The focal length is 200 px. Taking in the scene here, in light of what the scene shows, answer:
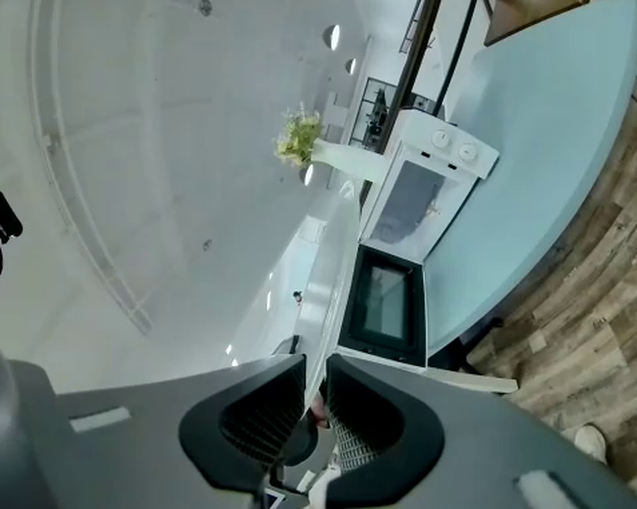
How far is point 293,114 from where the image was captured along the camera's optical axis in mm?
565

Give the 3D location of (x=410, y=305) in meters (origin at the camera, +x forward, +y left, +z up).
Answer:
(0.531, -0.260, -0.143)

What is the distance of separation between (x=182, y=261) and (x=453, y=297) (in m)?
3.454

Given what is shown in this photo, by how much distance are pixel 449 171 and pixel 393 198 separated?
0.163 m

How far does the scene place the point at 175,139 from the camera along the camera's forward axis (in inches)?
82.64

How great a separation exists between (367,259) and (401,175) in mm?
262

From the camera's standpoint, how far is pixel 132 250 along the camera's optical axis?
81.10 inches

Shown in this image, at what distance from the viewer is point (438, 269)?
1.775ft

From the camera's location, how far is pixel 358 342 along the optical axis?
1.416ft

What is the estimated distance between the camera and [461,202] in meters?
0.475

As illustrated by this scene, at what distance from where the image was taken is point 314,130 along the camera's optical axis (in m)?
0.564

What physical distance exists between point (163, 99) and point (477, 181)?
3050mm

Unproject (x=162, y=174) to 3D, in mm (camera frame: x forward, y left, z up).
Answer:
(2132, 2009, 1037)

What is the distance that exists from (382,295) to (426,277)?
0.578 feet

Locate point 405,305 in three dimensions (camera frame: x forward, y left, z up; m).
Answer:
(0.532, -0.244, -0.142)

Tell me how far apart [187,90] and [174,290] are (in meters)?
2.890

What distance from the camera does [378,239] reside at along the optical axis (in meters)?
0.647

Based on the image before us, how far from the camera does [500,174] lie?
0.359 metres
